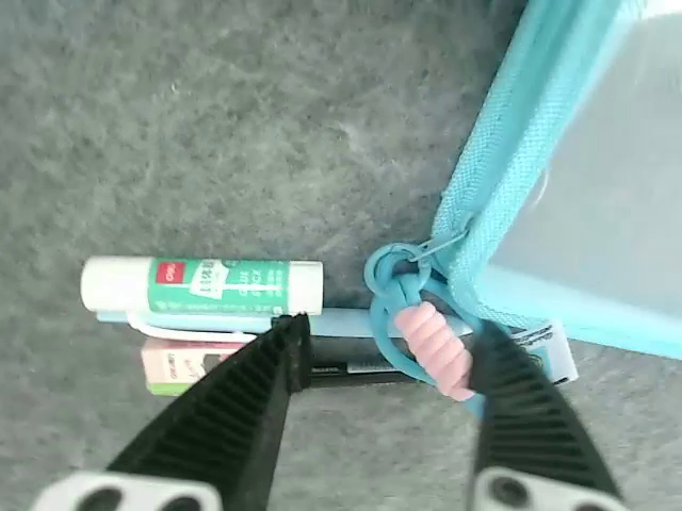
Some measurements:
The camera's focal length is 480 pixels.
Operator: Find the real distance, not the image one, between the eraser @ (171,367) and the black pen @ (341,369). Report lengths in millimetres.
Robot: Going straight from the eraser @ (171,367) to the black pen @ (341,369) covers 67 millimetres.
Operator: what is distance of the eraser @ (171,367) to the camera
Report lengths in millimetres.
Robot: Relative to the camera, the eraser @ (171,367) sits at a depth of 180 millimetres.
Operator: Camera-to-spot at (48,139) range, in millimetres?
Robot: The z-distance from the camera to the spot at (48,139) is 156 millimetres.
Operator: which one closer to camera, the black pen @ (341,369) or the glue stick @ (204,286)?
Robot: Of the black pen @ (341,369) and the glue stick @ (204,286), the shallower in depth is the glue stick.
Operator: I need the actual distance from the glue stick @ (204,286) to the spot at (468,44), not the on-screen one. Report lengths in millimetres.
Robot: The glue stick @ (204,286) and the spot at (468,44) sit about 117 millimetres from each other.
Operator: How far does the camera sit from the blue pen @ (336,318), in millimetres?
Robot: Looking through the camera, the blue pen @ (336,318) is about 185 millimetres away.
